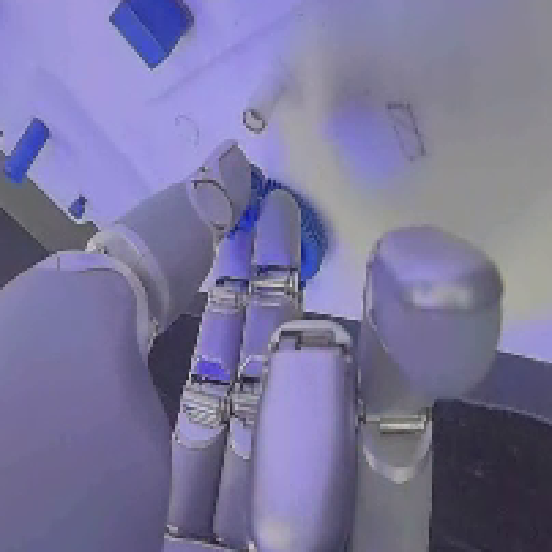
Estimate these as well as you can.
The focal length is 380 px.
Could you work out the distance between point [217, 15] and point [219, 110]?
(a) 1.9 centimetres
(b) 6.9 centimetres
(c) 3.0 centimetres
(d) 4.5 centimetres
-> d
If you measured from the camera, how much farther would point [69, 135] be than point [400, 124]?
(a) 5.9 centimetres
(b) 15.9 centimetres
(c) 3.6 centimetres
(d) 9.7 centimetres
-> d
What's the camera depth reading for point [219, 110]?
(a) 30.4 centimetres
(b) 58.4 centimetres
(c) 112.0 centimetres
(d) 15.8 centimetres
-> d
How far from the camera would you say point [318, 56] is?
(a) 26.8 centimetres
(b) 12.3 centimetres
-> b
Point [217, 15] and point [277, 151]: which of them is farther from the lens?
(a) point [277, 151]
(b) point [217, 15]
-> a
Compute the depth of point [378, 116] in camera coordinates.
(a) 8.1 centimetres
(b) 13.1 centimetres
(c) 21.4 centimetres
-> b
